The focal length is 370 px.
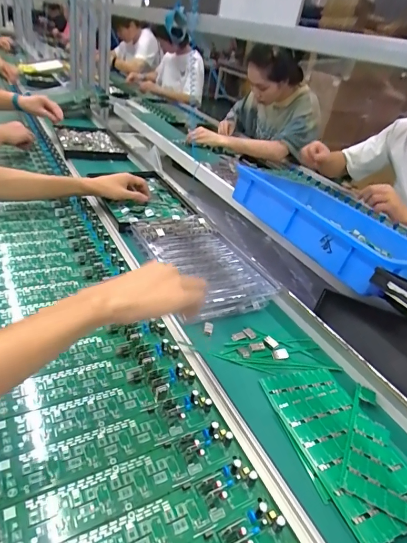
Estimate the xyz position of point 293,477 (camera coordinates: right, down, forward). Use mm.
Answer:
(96, 222, 399)

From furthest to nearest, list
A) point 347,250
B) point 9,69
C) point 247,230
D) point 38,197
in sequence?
1. point 9,69
2. point 247,230
3. point 38,197
4. point 347,250

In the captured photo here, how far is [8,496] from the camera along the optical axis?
0.34 metres

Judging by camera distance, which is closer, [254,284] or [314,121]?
[254,284]

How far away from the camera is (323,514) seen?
37.0 centimetres

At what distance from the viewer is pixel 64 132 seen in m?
1.26

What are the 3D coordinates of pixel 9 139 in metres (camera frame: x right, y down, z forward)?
(-0.554, -0.377, 1.059)

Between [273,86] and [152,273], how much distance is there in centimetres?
123.6

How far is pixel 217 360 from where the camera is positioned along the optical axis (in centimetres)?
51.9

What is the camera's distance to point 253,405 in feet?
1.52

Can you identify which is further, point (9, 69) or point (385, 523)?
point (9, 69)

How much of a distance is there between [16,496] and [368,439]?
0.38 meters

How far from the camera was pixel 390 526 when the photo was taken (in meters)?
0.36

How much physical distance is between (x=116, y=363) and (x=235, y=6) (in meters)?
0.87

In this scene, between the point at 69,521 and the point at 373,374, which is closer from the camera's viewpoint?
the point at 69,521

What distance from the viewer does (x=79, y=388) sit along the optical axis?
1.500 ft

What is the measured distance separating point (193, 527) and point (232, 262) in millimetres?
438

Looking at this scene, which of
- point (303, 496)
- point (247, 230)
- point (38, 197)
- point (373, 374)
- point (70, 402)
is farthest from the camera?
point (247, 230)

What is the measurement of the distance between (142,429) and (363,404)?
0.28 metres

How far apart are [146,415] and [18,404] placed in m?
0.14

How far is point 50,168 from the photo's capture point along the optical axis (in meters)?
1.00

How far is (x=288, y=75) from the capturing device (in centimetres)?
136.4

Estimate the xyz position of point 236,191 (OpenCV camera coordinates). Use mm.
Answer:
(77, -187, 866)
